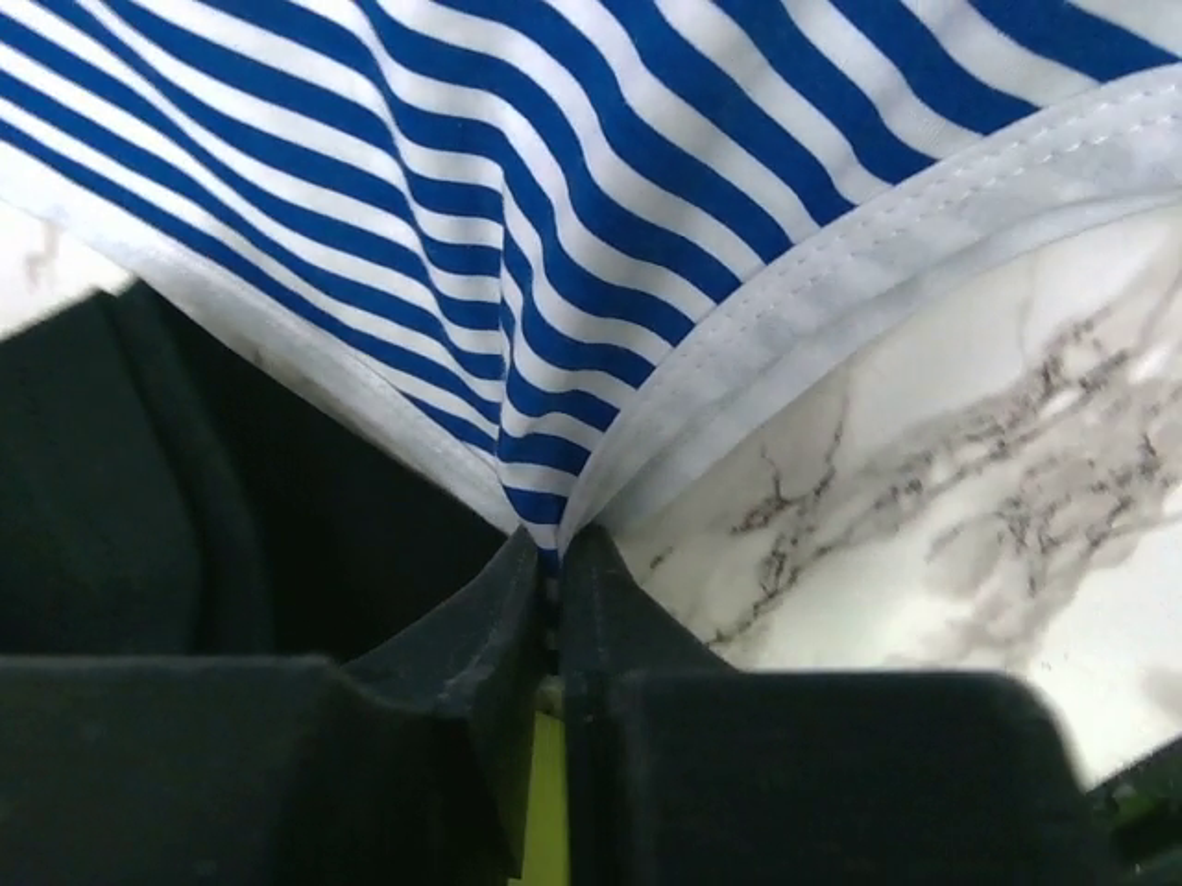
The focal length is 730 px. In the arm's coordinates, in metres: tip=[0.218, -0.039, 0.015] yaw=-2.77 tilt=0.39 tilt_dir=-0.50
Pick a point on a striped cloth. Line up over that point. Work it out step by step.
Striped cloth: at (506, 194)
Where the gripper would land: (564, 542)
Error right in the image ~ -0.009 m
Error up in the image ~ 0.069 m
Image right, in the arm's axes = (cos(yaw), sin(yaw)) = (cos(-2.77), sin(-2.77)) = (-0.932, -0.363)
Image up, in the arm's axes = (-sin(yaw), cos(yaw)) = (0.363, -0.932)
Move = error right * image right + error up * image up = -0.009 * (-0.932, -0.363) + 0.069 * (0.363, -0.932) = (0.033, -0.061) m
New position = tip + move = (0.218, -0.039) + (0.033, -0.061) = (0.251, -0.100) m
Distance to move = sqrt(0.033**2 + (-0.061)**2) = 0.069 m
Already lined up (within 0.02 m)? 0.069 >= 0.02, so no
